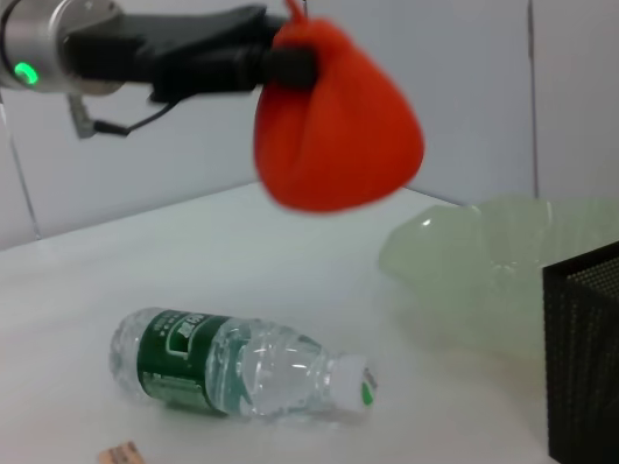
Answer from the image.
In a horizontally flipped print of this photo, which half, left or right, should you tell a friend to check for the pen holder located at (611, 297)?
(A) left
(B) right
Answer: A
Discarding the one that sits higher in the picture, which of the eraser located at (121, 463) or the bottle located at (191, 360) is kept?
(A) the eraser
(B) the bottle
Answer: A
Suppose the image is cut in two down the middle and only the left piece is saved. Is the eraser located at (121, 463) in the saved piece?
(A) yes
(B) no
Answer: A
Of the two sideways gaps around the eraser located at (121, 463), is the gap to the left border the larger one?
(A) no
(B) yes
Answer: A
